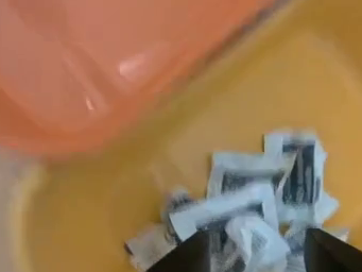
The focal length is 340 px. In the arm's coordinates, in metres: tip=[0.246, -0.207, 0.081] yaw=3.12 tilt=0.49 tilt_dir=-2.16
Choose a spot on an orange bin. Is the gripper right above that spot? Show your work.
Orange bin: pixel (74, 54)
Where the gripper would land: (202, 226)
Gap right in the picture: about -0.065 m
Gap up in the picture: about 0.084 m
Picture right, in the arm's axes = (cos(yaw), sin(yaw)) = (cos(3.12), sin(3.12)) = (-1.000, 0.022)
Picture up, in the arm's axes = (-sin(yaw), cos(yaw)) = (-0.022, -1.000)
Move = gap right * picture right + gap up * picture up = -0.065 * (-1.000, 0.022) + 0.084 * (-0.022, -1.000) = (0.063, -0.085) m
Target = tip + move = (0.246, -0.207) + (0.063, -0.085) = (0.309, -0.292) m
Distance to move = sqrt(0.063^2 + (-0.085)^2) = 0.106 m
Lined up (within 0.02 m)? 0.106 >= 0.02, so no
